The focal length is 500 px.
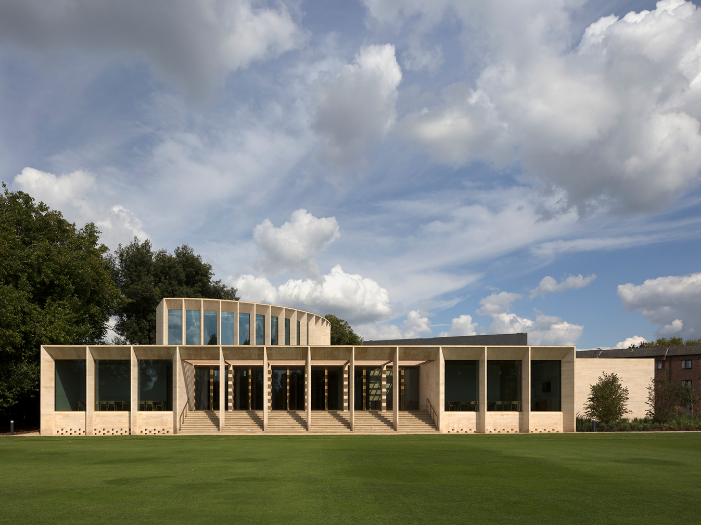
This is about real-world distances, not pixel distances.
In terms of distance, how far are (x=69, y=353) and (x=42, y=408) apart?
3.80m

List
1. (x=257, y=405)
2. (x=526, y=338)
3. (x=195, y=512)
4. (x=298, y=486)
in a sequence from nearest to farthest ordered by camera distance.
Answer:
(x=195, y=512)
(x=298, y=486)
(x=257, y=405)
(x=526, y=338)

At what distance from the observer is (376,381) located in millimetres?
40368

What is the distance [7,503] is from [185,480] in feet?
12.9

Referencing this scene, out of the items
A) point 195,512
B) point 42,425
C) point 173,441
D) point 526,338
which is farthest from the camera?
point 526,338

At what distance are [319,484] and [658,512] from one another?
23.4 ft

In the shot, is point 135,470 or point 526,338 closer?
point 135,470

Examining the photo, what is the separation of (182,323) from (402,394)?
61.4ft

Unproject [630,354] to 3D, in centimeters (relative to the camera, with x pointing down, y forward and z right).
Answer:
(1218, 6758, 3680)

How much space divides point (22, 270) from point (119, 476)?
84.9 feet

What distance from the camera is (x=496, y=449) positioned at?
21529 mm

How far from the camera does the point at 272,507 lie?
9.88 meters

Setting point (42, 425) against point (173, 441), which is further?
point (42, 425)

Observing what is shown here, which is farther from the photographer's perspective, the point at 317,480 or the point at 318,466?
the point at 318,466

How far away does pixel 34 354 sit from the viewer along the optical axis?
33667 mm

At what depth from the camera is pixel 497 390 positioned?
34822 mm

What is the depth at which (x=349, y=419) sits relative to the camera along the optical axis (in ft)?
113

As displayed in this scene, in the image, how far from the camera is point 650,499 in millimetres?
11009

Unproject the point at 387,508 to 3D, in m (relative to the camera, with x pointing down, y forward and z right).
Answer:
(4.84, 9.93, 0.73)

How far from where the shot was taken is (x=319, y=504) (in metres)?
10.1

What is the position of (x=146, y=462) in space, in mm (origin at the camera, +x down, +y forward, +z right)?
(6595, 16329, -6705)

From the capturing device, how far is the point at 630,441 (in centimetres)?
2656

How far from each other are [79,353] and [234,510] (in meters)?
27.7
